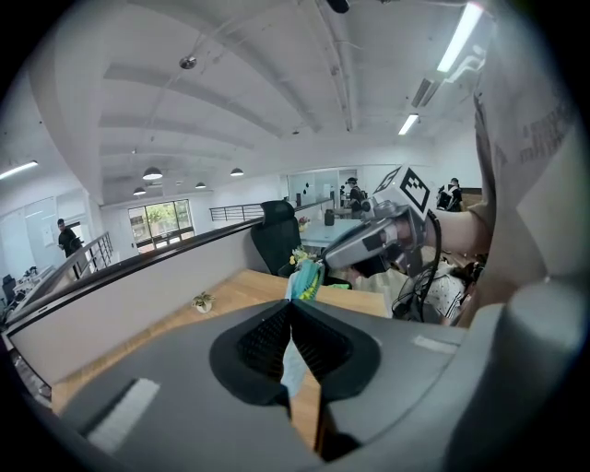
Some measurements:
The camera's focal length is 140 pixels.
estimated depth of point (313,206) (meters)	2.33
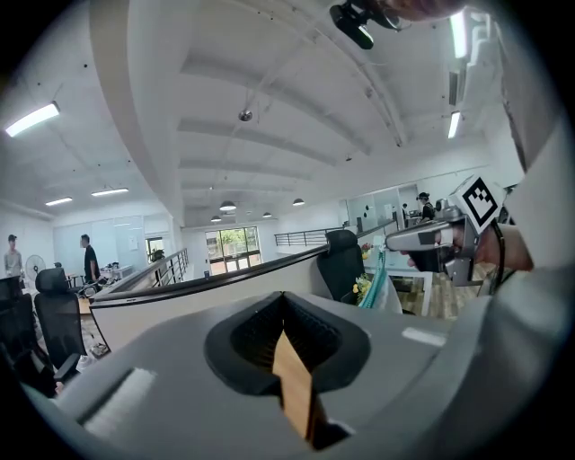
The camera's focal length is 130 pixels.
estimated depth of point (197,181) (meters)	4.40
